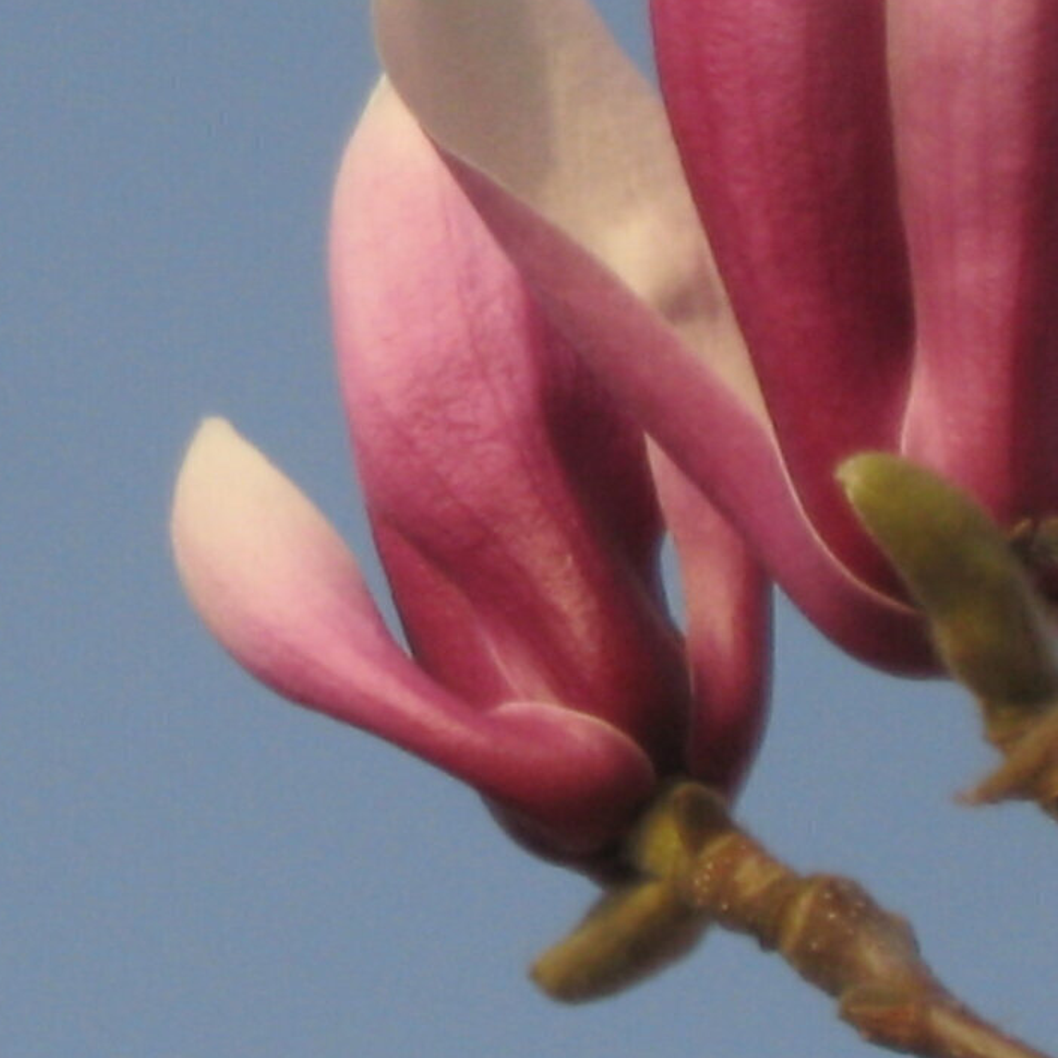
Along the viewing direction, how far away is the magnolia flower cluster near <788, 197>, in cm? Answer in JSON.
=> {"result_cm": 34.0}
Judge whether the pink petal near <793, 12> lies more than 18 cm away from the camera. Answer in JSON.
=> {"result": true}
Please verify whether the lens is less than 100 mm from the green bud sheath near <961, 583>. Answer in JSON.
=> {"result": false}
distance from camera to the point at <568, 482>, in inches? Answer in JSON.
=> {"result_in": 14.8}
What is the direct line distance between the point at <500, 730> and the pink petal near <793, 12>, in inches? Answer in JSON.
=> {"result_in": 2.9}
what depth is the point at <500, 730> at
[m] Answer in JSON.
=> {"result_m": 0.370}
